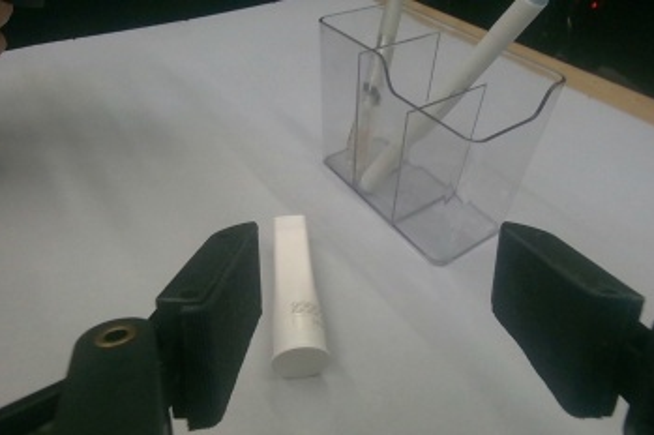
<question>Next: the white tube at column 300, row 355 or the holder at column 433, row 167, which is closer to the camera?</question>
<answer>white tube</answer>
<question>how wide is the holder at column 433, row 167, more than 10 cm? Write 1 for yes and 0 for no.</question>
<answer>1</answer>
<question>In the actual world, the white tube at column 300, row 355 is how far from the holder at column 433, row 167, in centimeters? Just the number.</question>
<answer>10.9</answer>
